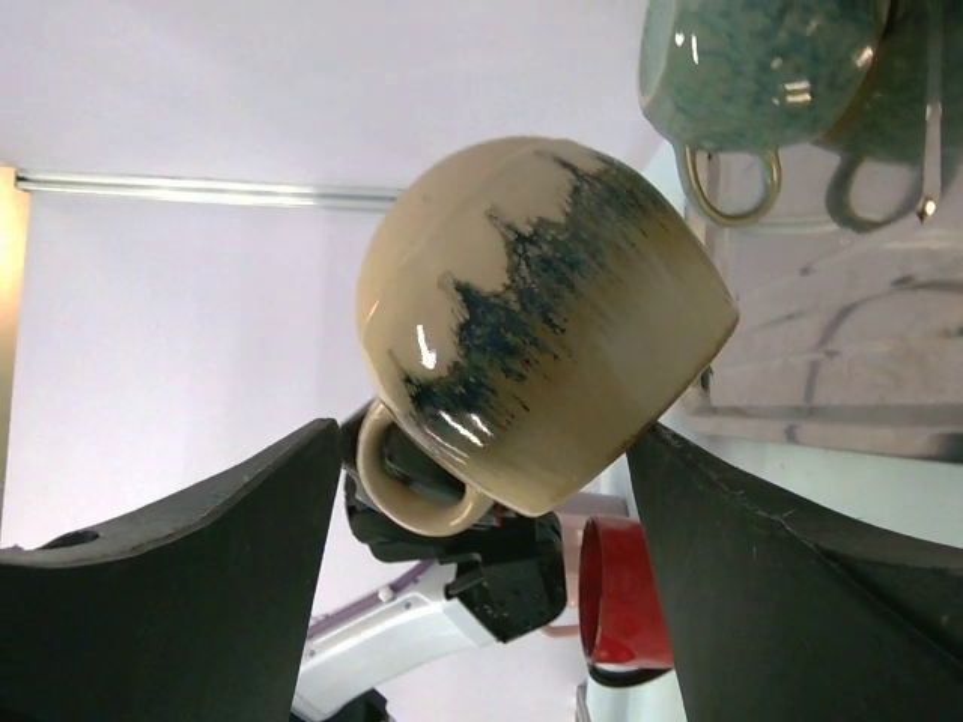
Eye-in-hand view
Measured at the fingertips, my distance to the red mug at (623,632) is 236 mm.
